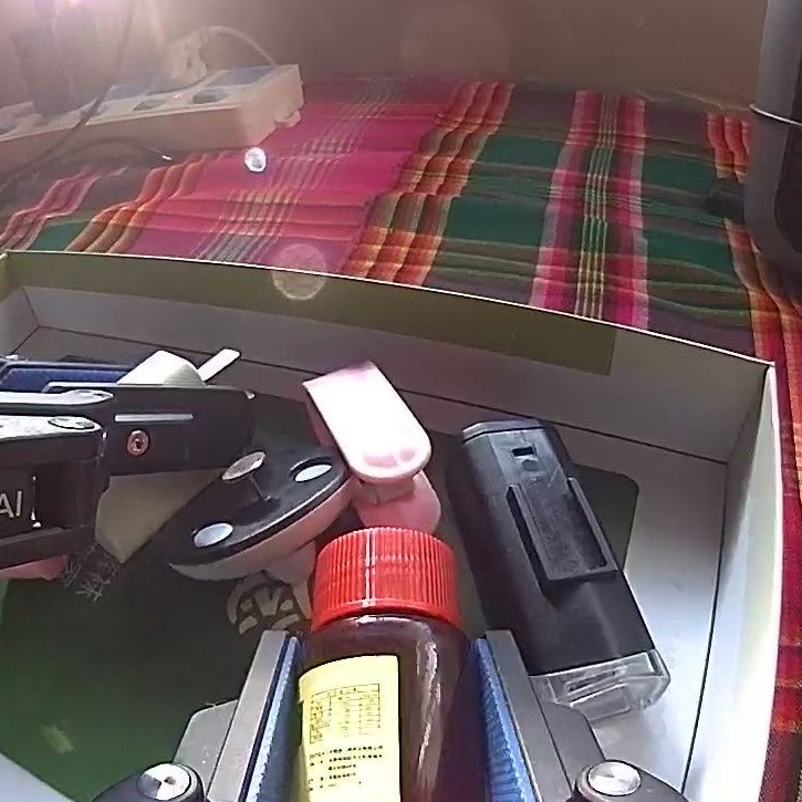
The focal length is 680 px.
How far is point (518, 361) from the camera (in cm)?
16.1
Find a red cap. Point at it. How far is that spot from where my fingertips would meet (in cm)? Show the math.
Where the fingertips would meet: at (385, 668), depth: about 12.9 cm
Red cap: at (375, 569), depth: about 11.2 cm
Ahead = object depth - fingertip depth = 11.2 - 12.9 = -1.7 cm
Right of the fingertips: about -0.2 cm
Down from the fingertips: about -2.2 cm
Straight-line distance = sqrt(ahead^2 + right^2 + down^2) = sqrt((-1.7)^2 + (-0.2)^2 + (-2.2)^2) = 2.8 cm
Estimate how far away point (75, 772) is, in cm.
12.3
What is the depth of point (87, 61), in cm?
33.6
